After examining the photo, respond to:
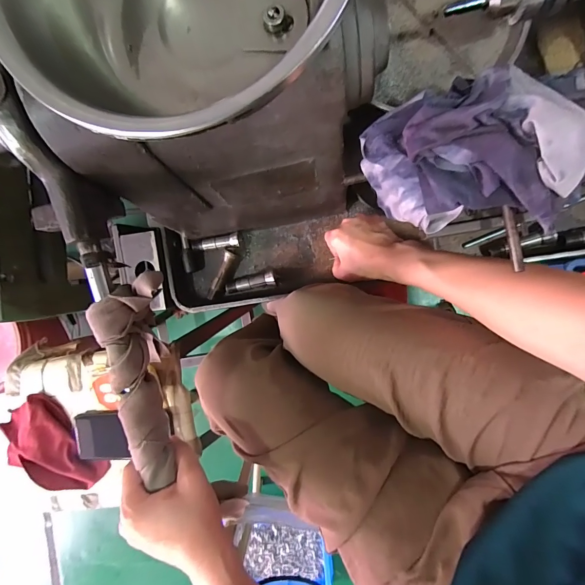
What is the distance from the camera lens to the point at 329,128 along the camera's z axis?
0.257 meters

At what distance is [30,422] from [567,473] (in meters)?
0.693

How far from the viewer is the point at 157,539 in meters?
0.269

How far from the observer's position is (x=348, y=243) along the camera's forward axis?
39.5 centimetres

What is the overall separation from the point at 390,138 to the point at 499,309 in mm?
161

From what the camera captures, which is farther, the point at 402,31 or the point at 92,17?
the point at 402,31

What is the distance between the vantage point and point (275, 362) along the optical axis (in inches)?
14.49

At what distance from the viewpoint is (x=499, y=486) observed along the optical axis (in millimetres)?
302

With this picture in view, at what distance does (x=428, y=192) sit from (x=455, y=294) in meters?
0.111

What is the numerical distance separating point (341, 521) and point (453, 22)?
45.3 cm

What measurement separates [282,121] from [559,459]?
0.350 metres

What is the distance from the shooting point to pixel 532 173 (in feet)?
0.723

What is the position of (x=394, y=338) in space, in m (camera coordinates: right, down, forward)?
(0.097, 0.044, 0.326)

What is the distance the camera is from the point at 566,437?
288mm

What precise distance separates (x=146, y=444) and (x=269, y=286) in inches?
10.25

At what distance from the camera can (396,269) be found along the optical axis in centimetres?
36.1

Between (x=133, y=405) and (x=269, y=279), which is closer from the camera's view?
(x=133, y=405)

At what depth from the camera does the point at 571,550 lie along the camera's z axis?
254mm

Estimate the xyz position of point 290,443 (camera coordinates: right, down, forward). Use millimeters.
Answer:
(-2, 149, 336)

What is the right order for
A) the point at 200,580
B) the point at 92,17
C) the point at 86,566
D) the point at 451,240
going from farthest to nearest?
the point at 86,566 > the point at 451,240 > the point at 200,580 > the point at 92,17

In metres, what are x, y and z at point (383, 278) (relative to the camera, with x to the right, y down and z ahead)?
(0.102, -0.016, 0.382)

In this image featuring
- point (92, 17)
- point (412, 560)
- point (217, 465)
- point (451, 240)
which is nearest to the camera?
point (92, 17)

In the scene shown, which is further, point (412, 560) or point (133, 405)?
point (412, 560)
